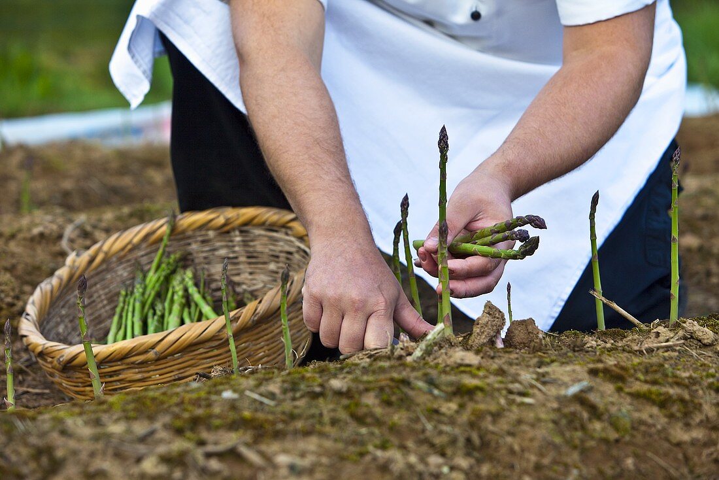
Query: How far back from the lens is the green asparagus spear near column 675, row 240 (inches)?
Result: Approx. 40.5 inches.
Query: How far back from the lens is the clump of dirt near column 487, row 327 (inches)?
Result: Approx. 39.1 inches.
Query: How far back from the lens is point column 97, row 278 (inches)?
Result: Approx. 57.0 inches.
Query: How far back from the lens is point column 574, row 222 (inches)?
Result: Approx. 54.4 inches.
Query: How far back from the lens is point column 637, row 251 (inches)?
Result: Approx. 55.5 inches.
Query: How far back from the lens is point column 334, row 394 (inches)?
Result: Approx. 35.6 inches.
